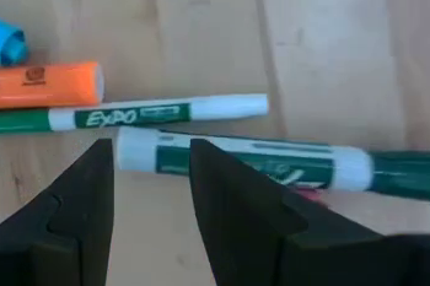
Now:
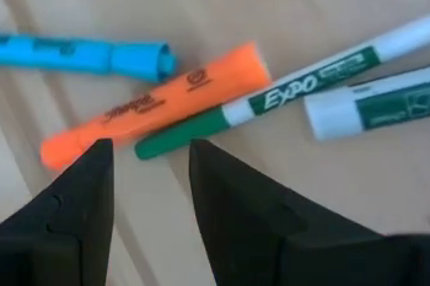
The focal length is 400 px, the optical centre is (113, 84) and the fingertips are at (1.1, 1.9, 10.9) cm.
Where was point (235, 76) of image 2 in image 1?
[70, 87]
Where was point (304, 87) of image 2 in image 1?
[124, 118]
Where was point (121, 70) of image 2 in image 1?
out of view
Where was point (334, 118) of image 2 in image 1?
[137, 154]
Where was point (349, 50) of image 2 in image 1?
[171, 100]
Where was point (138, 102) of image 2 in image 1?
out of view
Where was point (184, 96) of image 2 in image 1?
[18, 88]
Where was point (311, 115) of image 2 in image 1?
[119, 145]
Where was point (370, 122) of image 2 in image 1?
[161, 167]
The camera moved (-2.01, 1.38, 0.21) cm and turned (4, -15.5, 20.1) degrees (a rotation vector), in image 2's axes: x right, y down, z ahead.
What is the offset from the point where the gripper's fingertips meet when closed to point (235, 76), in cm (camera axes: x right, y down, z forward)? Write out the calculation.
Same point in image 1: (70, 87)
Lens distortion: small
Without the rotation = (70, 87) rotated by (-4, 15.5, -20.1) degrees = (185, 110)
Parallax in x = 185 − 235 = -50 px
Pixels from centre = 185 − 113 = 72 px
Depth = (focal length × move right − pixels from centre × move ahead) / parallax = (400 × (-2.01) − 72 × 0.21) / (-50) = (-804 − 15.12) / (-50) = -819.12 / (-50) = 16.4 cm
Right of the camera = (x − centre x) × depth / focal length = (235 − 113) × 16.4 / 400 = 5.0 cm
Down from the camera = (y − centre y) × depth / focal length = (76 − 84) × 16.4 / 400 = -0.3 cm
From the fingertips = (right, down, depth) − fingertips = (5.0, -0.3, 16.4) − (1.1, 1.9, 10.9) = (3.9, -2.2, 5.5) cm
If I closed now, would that point be between the fingertips? no
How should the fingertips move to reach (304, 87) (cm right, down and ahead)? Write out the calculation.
Same point in image 1: (124, 118)
Lens distortion: small
Without the rotation = (124, 118) rotated by (-4, 15.5, -20.1) degrees = (251, 122)
Parallax in x = 251 − 304 = -53 px
Pixels from centre = 251 − 113 = 138 px
Depth = (focal length × move right − pixels from centre × move ahead) / parallax = (400 × (-2.01) − 138 × 0.21) / (-53) = (-804 − 28.98) / (-53) = -832.98 / (-53) = 15.7 cm
Right of the camera = (x − centre x) × depth / focal length = (304 − 113) × 15.7 / 400 = 7.5 cm
Down from the camera = (y − centre y) × depth / focal length = (87 − 84) × 15.7 / 400 = 0.1 cm
From the fingertips = (right, down, depth) − fingertips = (7.5, 0.1, 15.7) − (1.1, 1.9, 10.9) = (6.4, -1.8, 4.8) cm
If I closed now, would that point be between the fingertips? no
